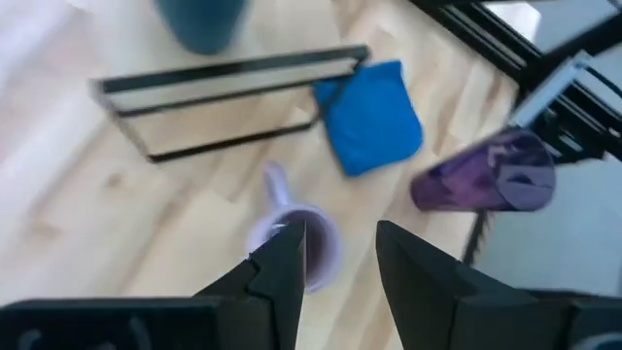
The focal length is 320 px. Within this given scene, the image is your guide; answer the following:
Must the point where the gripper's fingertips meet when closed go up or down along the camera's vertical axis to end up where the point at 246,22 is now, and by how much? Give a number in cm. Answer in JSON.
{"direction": "up", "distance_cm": 15.3}

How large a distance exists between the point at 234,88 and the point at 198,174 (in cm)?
17.4

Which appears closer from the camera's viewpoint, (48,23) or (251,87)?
(251,87)

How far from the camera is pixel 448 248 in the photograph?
45.7 centimetres

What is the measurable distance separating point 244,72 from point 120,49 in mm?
101

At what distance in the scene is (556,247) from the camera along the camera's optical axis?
64.44 inches

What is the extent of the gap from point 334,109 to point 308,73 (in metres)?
0.186

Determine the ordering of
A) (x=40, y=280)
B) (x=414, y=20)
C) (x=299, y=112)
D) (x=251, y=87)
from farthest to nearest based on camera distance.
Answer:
(x=414, y=20) > (x=299, y=112) > (x=40, y=280) > (x=251, y=87)

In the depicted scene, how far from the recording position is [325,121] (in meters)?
0.432

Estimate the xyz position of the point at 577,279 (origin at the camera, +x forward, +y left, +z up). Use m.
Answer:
(1.640, -1.392, -0.535)

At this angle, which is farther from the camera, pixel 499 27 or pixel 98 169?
pixel 499 27

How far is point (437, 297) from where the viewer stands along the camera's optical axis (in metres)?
0.064

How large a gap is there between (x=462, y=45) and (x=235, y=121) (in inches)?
16.44

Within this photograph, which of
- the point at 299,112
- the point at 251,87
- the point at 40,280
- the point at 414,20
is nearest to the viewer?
the point at 251,87

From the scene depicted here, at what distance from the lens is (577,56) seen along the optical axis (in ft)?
1.597

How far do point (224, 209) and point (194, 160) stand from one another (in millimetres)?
67

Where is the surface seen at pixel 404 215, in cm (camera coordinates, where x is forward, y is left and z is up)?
(44.6, -12.9, -5.3)

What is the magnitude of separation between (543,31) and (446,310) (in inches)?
29.81

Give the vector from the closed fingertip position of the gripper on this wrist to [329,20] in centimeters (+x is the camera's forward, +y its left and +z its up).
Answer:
(18.6, -0.5, 16.7)

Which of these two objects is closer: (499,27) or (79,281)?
(79,281)

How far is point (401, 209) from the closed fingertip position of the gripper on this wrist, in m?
0.357

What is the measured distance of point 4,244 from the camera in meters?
0.305

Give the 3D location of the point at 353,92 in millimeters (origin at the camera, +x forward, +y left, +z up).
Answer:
(446, -56, 121)

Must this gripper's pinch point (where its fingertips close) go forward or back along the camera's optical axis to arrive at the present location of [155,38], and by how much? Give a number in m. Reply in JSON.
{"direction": "forward", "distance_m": 0.135}

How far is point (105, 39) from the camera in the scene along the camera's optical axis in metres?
0.235

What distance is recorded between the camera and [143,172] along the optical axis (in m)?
0.354

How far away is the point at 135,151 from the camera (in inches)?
14.01
